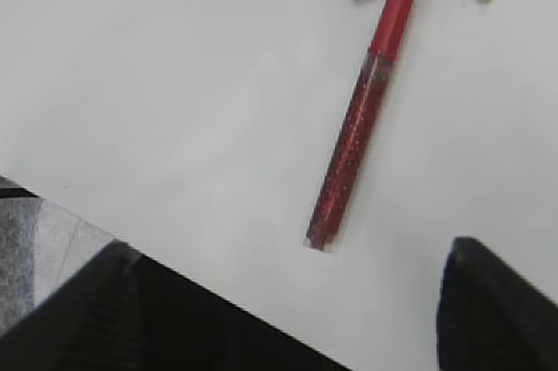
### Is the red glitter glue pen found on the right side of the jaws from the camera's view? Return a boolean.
True

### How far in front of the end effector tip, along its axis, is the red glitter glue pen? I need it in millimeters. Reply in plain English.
190mm ahead.

